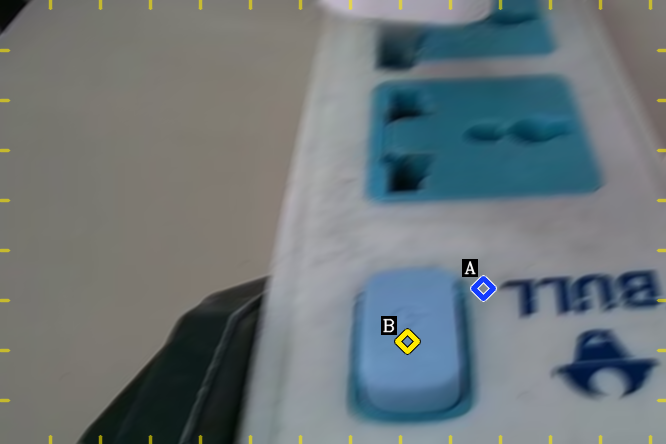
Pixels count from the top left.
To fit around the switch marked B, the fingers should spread 1 cm.
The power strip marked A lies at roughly 8 cm from the camera.
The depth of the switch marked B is 7 cm.
